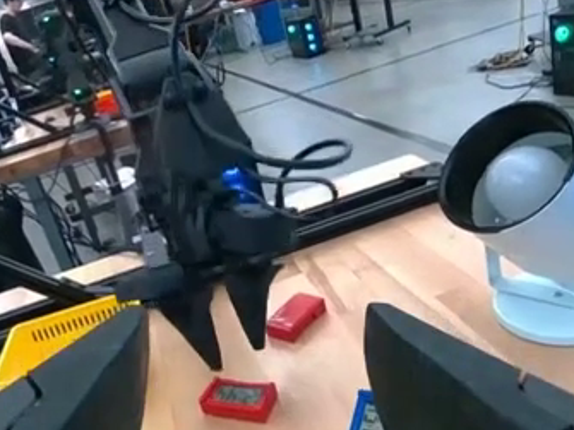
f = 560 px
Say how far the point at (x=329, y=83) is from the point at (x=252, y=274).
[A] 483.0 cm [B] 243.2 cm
A
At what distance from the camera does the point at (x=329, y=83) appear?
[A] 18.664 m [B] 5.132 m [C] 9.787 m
B
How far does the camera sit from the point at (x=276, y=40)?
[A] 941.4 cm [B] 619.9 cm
B
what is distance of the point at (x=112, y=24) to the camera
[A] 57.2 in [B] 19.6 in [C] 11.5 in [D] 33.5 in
B
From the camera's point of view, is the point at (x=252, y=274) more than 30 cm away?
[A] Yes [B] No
A
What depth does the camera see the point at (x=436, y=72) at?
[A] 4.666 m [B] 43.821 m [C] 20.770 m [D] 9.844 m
A
